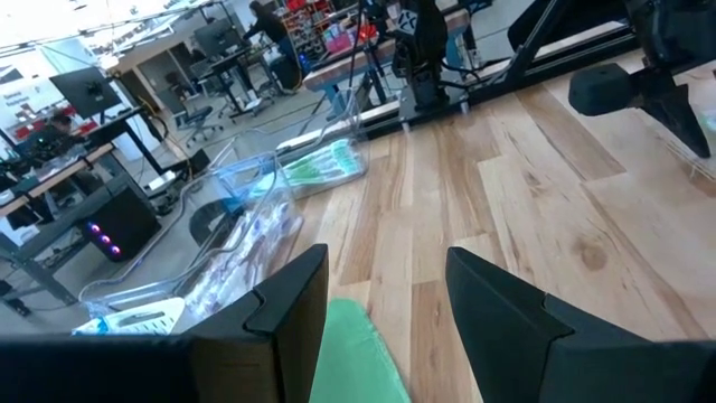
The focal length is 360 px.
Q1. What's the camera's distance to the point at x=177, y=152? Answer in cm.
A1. About 445.3 centimetres

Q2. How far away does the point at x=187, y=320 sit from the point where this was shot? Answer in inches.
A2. About 12.2 inches

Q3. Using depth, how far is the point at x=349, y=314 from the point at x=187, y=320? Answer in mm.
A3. About 144 millimetres

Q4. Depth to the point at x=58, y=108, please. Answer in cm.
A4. About 361.3 centimetres

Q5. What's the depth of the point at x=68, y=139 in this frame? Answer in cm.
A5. About 328.1 centimetres

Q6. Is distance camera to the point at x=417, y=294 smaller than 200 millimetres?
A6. No

